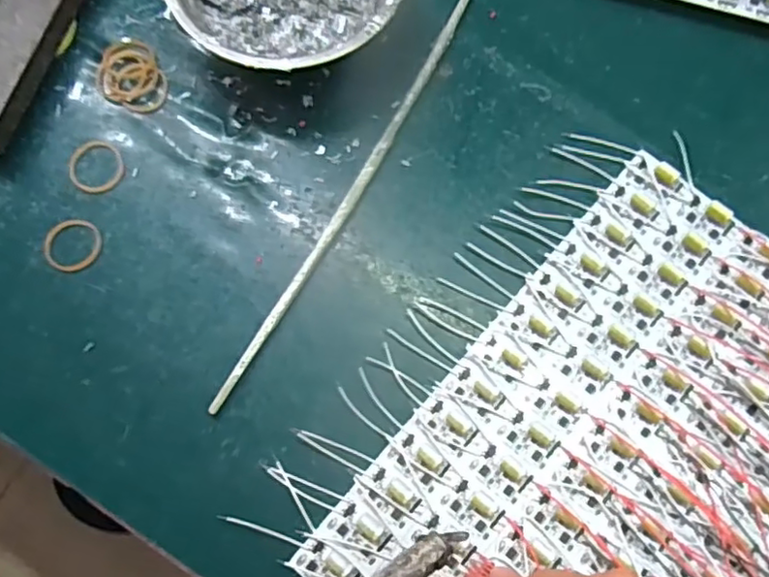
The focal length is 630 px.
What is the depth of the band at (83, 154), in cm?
34.5
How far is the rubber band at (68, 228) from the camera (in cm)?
33.7
